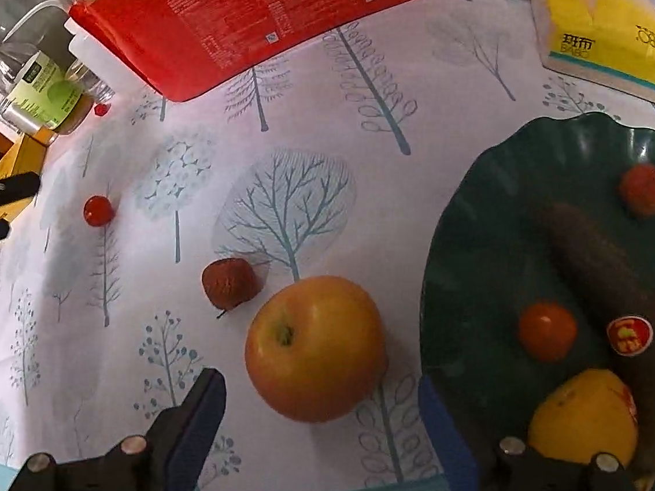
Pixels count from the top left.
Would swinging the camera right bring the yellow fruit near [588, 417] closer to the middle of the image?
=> yes
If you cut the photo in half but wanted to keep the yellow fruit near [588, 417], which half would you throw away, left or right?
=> left
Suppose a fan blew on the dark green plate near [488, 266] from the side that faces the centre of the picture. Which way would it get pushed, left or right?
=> right
